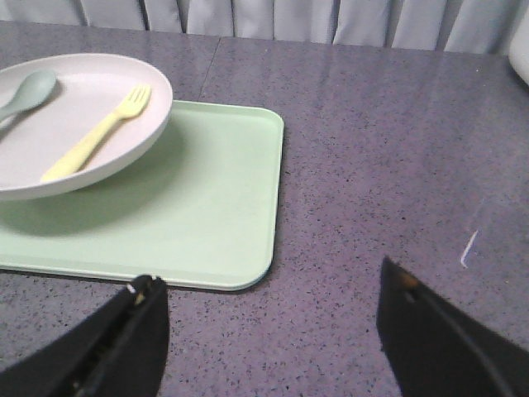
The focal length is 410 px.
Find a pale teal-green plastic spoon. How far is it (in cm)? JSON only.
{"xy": [35, 88], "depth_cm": 45.8}
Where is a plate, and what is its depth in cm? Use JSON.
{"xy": [94, 82], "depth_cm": 47.9}
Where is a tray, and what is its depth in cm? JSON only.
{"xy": [186, 217], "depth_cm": 37.7}
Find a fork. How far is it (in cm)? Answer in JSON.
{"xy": [131, 107], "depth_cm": 45.0}
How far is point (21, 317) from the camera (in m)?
0.299
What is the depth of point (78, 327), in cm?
8.5
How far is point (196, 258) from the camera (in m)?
0.342
